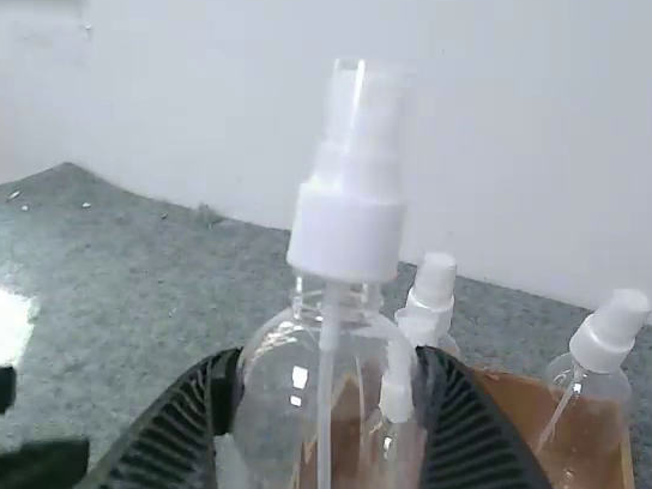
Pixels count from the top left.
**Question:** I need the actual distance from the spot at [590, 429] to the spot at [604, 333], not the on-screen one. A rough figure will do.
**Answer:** About 6 cm.

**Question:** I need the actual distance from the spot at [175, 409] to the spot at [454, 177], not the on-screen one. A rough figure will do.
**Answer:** About 38 cm.

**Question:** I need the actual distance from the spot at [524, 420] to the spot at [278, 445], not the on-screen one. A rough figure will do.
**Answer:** About 25 cm.

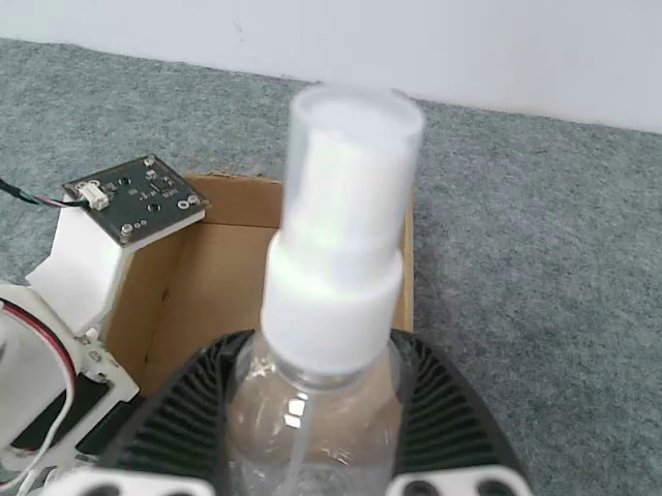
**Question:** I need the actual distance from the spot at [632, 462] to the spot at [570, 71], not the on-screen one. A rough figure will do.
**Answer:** About 28 cm.

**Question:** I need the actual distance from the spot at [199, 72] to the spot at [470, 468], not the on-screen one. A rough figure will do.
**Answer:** About 41 cm.

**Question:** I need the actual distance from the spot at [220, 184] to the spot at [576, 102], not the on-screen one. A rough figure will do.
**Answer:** About 29 cm.

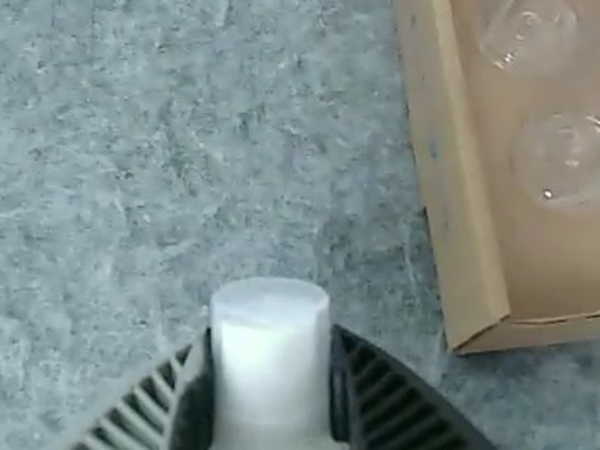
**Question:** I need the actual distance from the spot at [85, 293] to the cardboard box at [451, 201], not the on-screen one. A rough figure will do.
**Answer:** About 12 cm.

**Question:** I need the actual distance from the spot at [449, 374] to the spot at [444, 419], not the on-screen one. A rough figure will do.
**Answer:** About 13 cm.

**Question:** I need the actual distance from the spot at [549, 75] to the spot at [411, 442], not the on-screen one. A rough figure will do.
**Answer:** About 20 cm.

